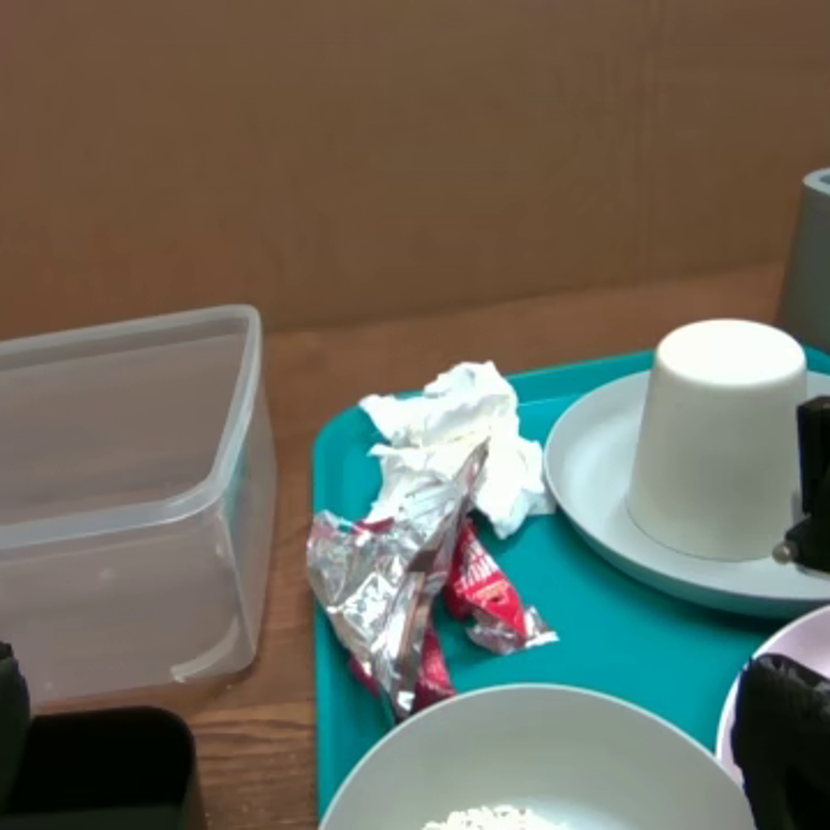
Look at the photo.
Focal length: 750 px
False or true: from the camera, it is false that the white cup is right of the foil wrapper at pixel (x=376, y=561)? false
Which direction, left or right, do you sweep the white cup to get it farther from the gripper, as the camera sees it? right
